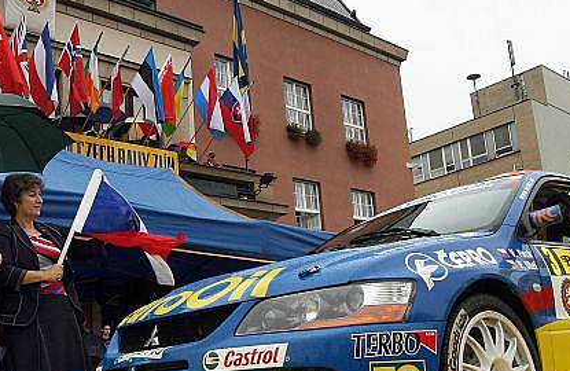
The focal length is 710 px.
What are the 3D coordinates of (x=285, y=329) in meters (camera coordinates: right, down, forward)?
(0.00, 0.55, 2.69)

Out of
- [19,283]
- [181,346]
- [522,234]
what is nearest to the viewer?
[181,346]

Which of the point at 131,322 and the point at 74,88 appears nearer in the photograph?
the point at 131,322

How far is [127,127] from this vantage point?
47.9 feet

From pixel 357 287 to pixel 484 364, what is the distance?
655 mm

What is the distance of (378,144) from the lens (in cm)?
2304

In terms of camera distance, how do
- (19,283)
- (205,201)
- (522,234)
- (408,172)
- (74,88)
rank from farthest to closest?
1. (408,172)
2. (74,88)
3. (205,201)
4. (19,283)
5. (522,234)

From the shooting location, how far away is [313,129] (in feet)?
68.6

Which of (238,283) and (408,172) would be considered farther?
(408,172)

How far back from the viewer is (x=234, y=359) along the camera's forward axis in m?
2.66

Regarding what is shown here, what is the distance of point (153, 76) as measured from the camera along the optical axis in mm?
14278

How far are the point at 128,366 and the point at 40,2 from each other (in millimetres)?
13159

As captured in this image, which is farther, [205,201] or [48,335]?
[205,201]

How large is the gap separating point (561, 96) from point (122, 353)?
4281 cm

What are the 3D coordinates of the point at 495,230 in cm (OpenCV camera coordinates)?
(101, 21, 334)

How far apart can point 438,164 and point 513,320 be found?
42145 millimetres

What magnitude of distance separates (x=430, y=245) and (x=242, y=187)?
14.0m

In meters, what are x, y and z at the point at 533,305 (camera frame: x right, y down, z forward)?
(1.15, 0.56, 3.17)

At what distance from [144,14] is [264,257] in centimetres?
1123

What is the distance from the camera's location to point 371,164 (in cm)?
2233

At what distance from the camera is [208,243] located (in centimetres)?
655

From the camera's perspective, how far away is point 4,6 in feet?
47.5

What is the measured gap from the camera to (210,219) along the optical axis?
6.59 metres
